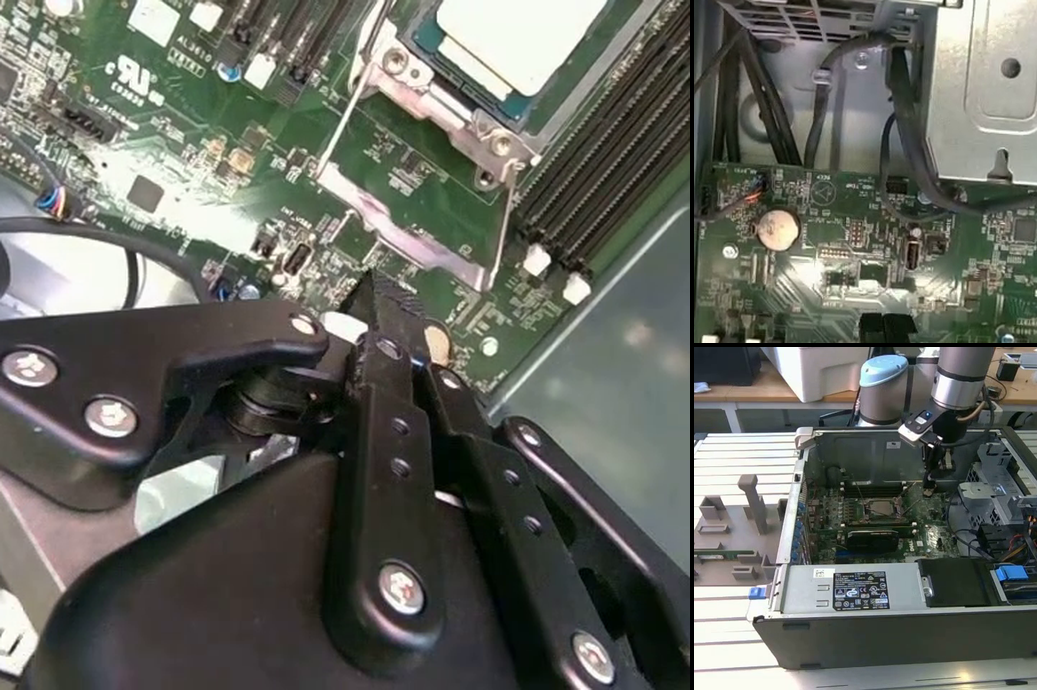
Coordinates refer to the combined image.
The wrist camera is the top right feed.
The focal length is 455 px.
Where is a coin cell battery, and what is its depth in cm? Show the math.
Location: (779, 228)
Edges: (762, 245), (795, 212)
Apparent size = √((795 − 762)² + (245 − 212)²) = 47 px
Physical size ≈ 2.3 cm
Depth = focal length × physical size ÷ apparent size = 455 × 2.3 ÷ 47 = 22.3 cm
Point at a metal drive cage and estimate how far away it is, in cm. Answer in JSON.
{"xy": [1007, 51], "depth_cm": 14.0}
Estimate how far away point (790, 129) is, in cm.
23.7
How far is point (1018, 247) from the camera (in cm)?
23.1
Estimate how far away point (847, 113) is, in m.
0.239
